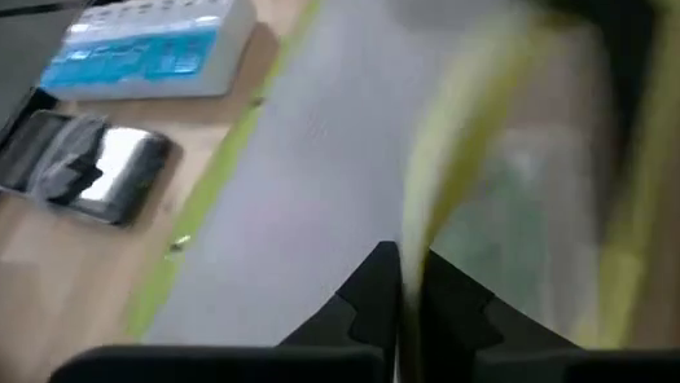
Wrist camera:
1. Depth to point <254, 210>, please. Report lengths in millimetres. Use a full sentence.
Point <254, 210> is at a depth of 254 millimetres.
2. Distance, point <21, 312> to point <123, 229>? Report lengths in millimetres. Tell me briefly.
Straight-line distance, point <21, 312> to point <123, 229>: 91 millimetres.
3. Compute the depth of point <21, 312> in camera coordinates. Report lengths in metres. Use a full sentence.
From the lens, point <21, 312> is about 0.299 metres away.
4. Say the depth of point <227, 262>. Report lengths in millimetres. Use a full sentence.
The camera sees point <227, 262> at a depth of 248 millimetres.
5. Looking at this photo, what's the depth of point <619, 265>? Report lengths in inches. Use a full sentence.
The camera sees point <619, 265> at a depth of 6.2 inches.
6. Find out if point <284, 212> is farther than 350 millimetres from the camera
no
